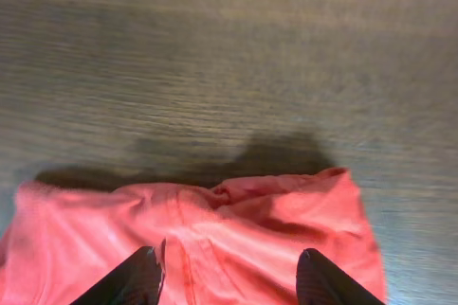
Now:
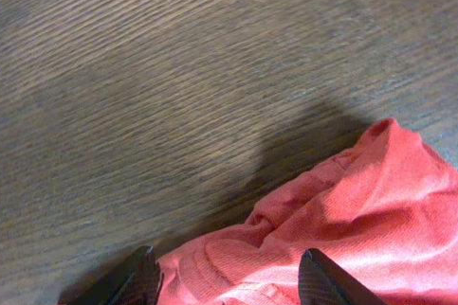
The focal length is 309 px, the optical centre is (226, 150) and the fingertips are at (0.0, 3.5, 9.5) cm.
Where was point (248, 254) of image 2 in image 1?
[207, 210]
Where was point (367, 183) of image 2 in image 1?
[308, 203]
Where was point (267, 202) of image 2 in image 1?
[234, 183]
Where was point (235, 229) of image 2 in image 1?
[202, 190]
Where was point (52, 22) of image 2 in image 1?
out of view
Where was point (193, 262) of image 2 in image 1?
[165, 198]
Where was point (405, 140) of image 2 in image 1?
[348, 188]
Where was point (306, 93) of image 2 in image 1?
[301, 121]
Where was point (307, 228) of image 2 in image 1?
[255, 214]
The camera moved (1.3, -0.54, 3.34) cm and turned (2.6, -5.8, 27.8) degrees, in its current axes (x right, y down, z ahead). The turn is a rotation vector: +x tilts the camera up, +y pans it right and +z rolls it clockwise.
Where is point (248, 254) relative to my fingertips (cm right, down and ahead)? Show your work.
Match in image 1: (207, 210)
Lens distortion: small
With the camera's turn undone = (207, 210) rotated by (-2.6, 5.8, -27.8) degrees = (271, 219)
Shift in y = 219 - 254 = -35 px
Pixels from centre = 219 - 150 = 69 px
Depth = (focal length * move down - pixels from centre * move ahead) / shift = (309 * (-0.54) - 69 * 3.34) / (-35) = (-166.86 - 230.46) / (-35) = -397.32 / (-35) = 11.4 cm
Right of the camera = (x - centre x) * depth / focal length = (248 - 226) * 11.4 / 309 = 0.8 cm
Down from the camera = (y - centre y) * depth / focal length = (254 - 150) * 11.4 / 309 = 3.8 cm
Offset = (right, down, depth) - fingertips = (0.8, 3.8, 11.4) - (0.0, 3.5, 9.5) = (0.8, 0.3, 1.9) cm
Between the fingers? no
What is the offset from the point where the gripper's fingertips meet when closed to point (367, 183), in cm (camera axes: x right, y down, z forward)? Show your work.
Match in image 1: (308, 203)
Lens distortion: small
With the camera's turn undone = (308, 203) rotated by (-2.6, 5.8, -27.8) degrees = (362, 165)
Shift in y = 165 - 183 = -18 px
Pixels from centre = 165 - 150 = 15 px
Depth = (focal length * move down - pixels from centre * move ahead) / shift = (309 * (-0.54) - 15 * 3.34) / (-18) = (-166.86 - 50.1) / (-18) = -216.96 / (-18) = 12.1 cm
Right of the camera = (x - centre x) * depth / focal length = (367 - 226) * 12.1 / 309 = 5.5 cm
Down from the camera = (y - centre y) * depth / focal length = (183 - 150) * 12.1 / 309 = 1.3 cm
Offset = (right, down, depth) - fingertips = (5.5, 1.3, 12.1) - (0.0, 3.5, 9.5) = (5.5, -2.2, 2.6) cm
Between the fingers? no
